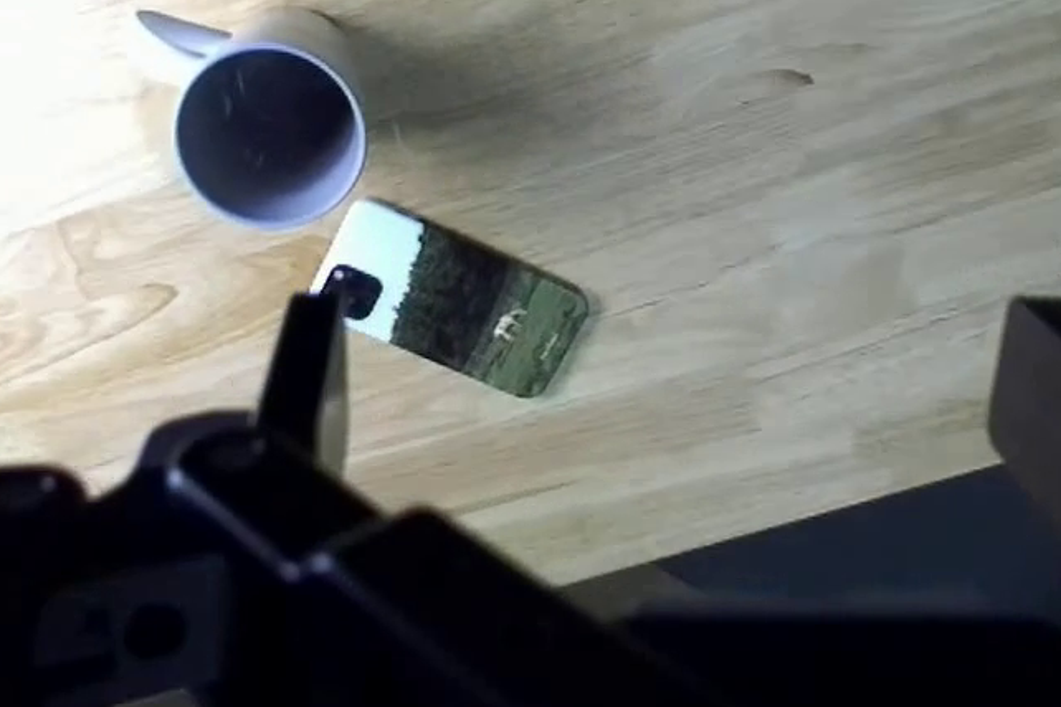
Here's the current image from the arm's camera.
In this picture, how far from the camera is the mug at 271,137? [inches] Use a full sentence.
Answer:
From the lens, the mug at 271,137 is about 25.2 in away.
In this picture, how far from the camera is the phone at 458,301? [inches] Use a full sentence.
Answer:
From the lens, the phone at 458,301 is about 27.0 in away.
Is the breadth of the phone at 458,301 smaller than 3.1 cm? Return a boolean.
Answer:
False
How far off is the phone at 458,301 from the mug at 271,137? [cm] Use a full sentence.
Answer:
The mug at 271,137 and the phone at 458,301 sit about 14.2 cm from each other.
